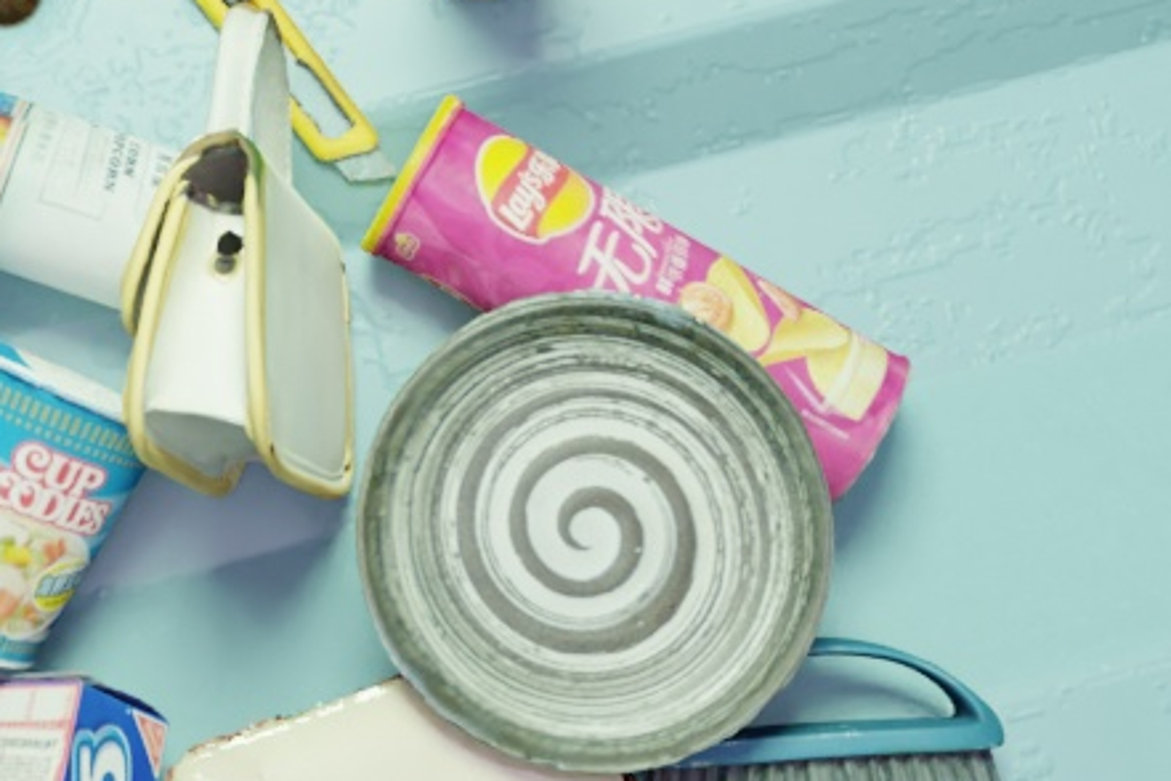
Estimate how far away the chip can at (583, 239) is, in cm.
96.2
